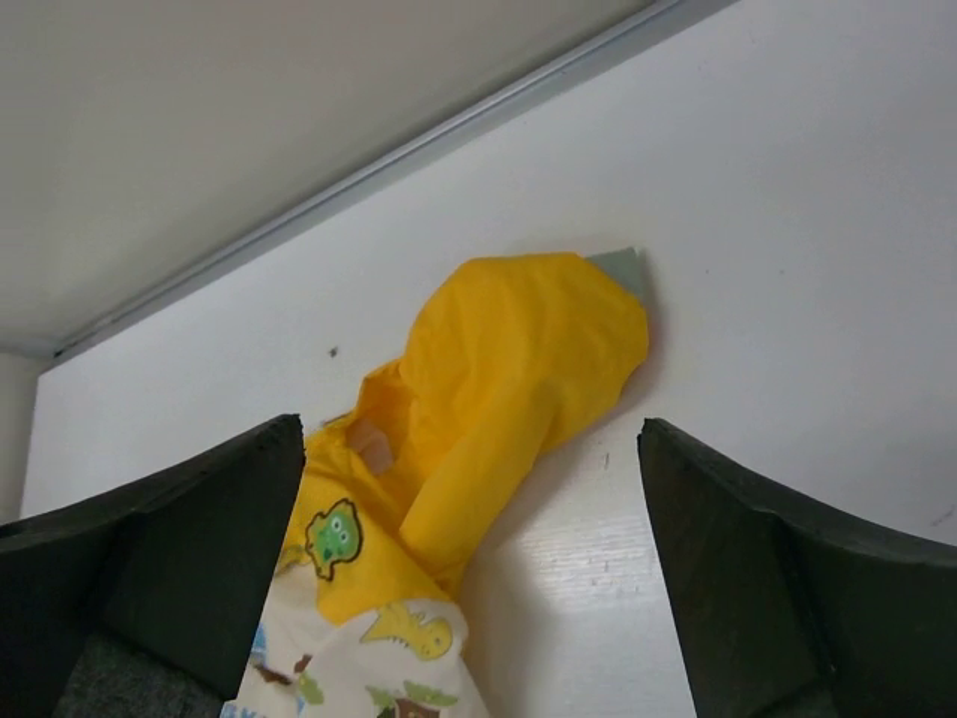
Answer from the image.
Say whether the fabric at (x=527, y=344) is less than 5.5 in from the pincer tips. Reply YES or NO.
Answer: NO
